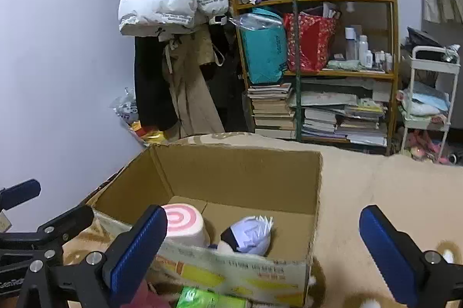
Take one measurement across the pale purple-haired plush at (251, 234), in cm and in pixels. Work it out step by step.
True size ≈ 5.3 cm
Endpoints: (223, 231), (271, 237)
Size in pixels = √((271 − 223)² + (237 − 231)²) = 48 px
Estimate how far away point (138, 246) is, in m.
0.074
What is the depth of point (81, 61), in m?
0.851
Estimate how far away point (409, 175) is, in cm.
37.0
